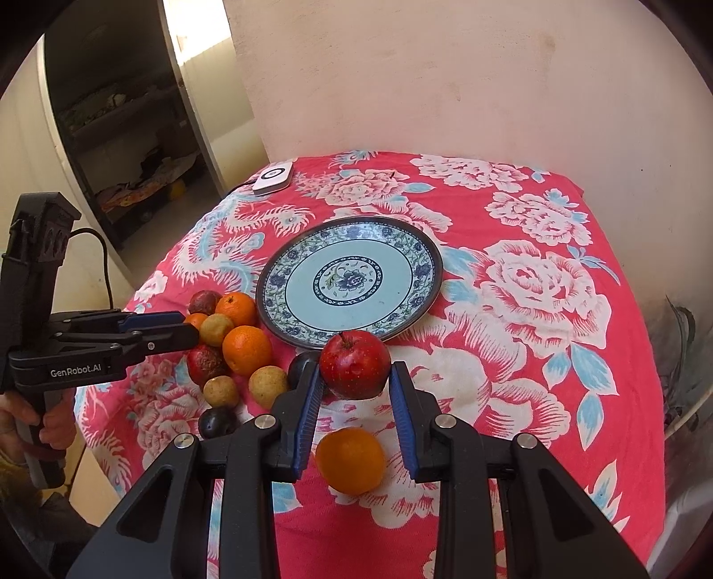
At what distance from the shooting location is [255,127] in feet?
4.582

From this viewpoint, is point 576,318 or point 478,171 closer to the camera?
point 576,318

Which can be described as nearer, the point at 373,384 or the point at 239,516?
the point at 239,516

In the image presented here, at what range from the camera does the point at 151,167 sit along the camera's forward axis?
231.8 centimetres

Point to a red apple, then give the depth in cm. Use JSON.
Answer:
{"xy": [355, 371], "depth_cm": 10.7}

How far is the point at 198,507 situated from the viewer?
0.048 metres

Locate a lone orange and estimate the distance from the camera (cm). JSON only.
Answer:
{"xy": [350, 459], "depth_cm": 11.0}

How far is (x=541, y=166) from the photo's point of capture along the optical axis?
326 mm

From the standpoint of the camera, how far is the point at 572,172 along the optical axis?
30.5 cm

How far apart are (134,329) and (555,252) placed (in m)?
0.348

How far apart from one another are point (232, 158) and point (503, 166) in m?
1.521

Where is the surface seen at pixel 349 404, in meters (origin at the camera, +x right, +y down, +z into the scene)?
(-0.005, 0.062, 0.156)

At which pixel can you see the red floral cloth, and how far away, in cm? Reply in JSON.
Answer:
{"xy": [534, 311], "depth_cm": 17.1}

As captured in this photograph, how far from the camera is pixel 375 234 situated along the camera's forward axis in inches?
9.92

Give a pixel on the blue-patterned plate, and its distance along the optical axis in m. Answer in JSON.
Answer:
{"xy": [284, 262], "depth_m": 0.243}

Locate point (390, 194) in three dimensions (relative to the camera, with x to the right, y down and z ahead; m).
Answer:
(0.041, -0.129, 0.316)

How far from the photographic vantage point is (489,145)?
0.344 metres

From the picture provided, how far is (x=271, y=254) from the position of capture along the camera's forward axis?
0.274m

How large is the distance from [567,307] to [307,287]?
0.694ft

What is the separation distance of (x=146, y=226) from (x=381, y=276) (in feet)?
9.671

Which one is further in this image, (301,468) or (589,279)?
(589,279)
